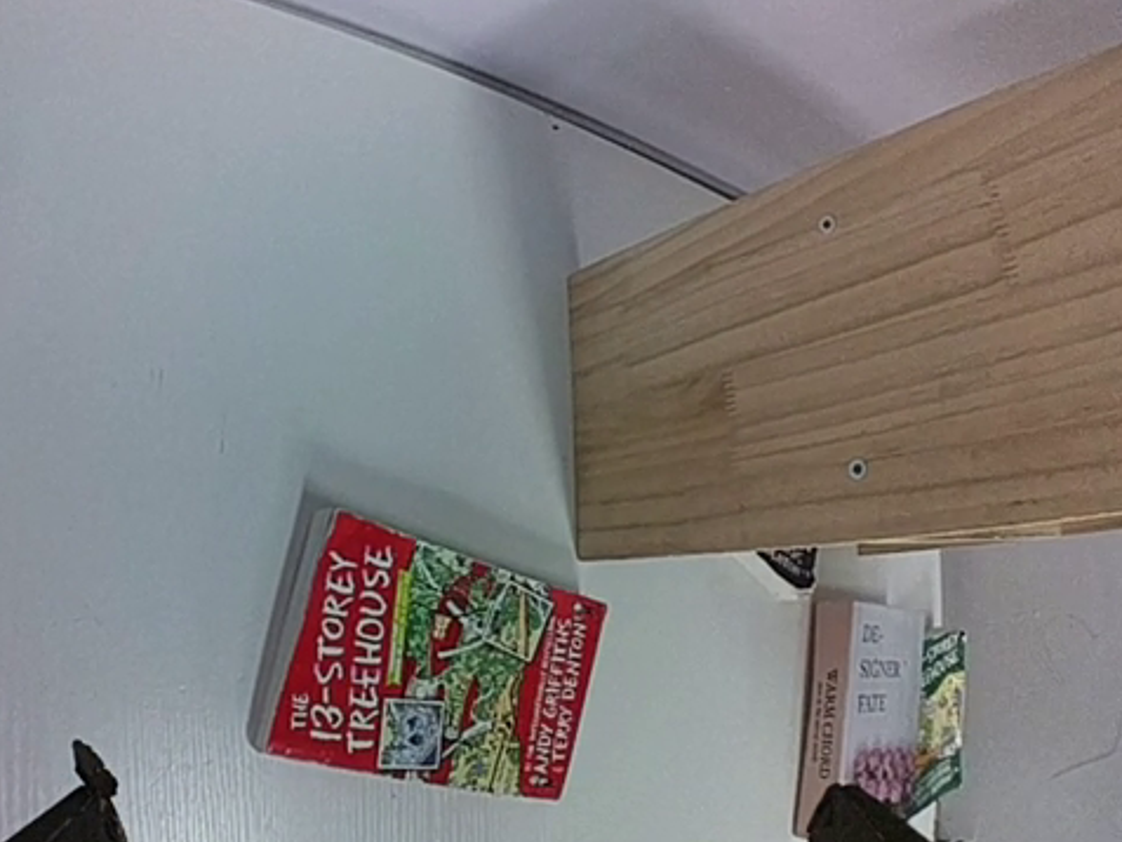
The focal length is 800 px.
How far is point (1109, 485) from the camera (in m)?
0.253
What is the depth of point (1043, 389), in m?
0.282
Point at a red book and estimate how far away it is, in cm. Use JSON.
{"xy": [419, 662], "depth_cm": 41.9}
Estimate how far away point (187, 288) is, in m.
0.396
